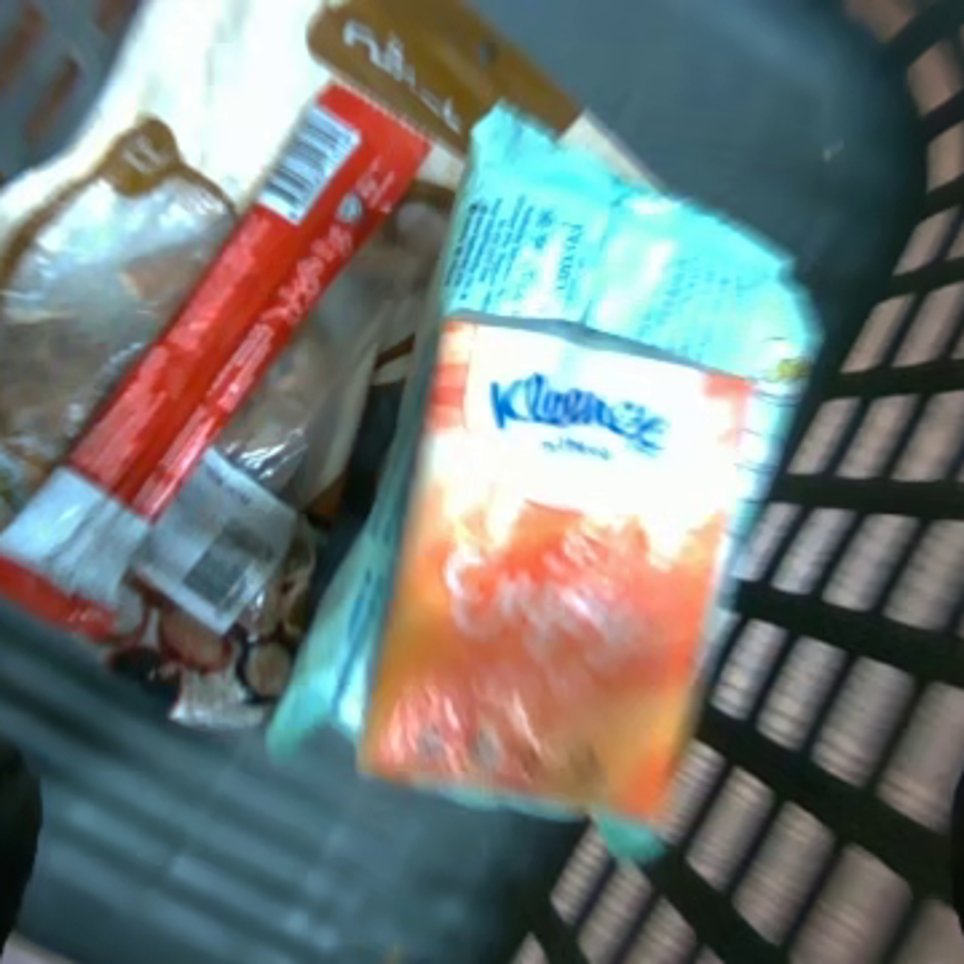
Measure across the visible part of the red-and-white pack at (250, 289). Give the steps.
Physical size ≈ 16.1 cm
Endpoints: (35, 611), (373, 106)
Apparent size = √((373 − 35)² + (611 − 106)²) = 608 px
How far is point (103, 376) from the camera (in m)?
0.226
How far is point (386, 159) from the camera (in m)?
0.243
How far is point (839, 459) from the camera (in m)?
0.244
